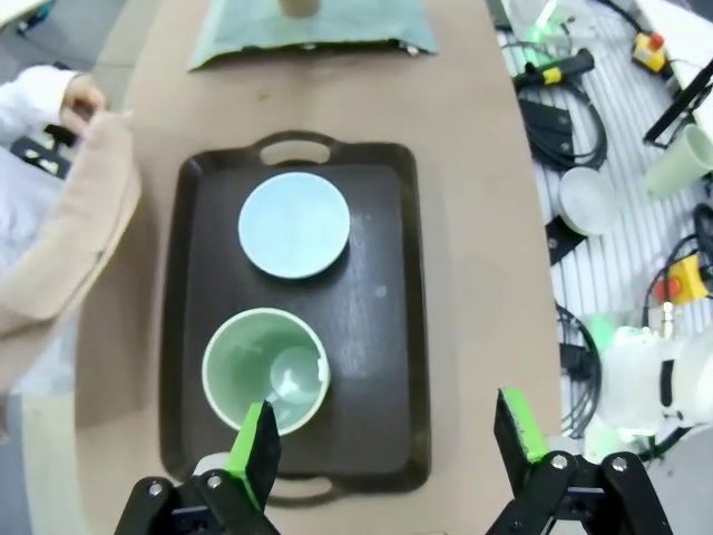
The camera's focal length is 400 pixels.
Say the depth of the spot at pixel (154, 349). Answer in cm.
42.9cm
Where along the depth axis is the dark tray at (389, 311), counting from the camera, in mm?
435mm
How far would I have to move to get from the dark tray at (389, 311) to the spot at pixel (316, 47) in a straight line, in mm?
404mm
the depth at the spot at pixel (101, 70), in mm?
1572mm
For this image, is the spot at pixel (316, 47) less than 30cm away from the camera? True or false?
False
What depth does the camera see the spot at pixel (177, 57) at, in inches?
21.5in
